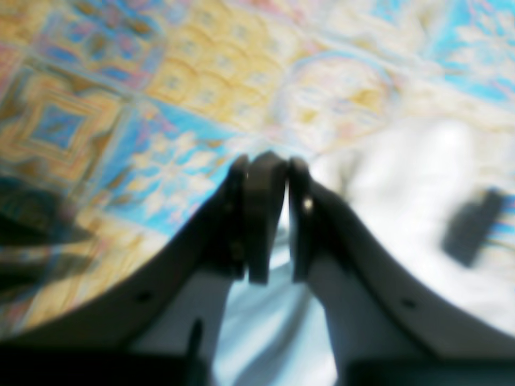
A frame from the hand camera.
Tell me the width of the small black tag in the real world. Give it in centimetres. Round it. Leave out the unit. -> 3
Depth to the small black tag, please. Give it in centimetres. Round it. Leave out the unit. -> 22
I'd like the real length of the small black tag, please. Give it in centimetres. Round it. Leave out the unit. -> 6
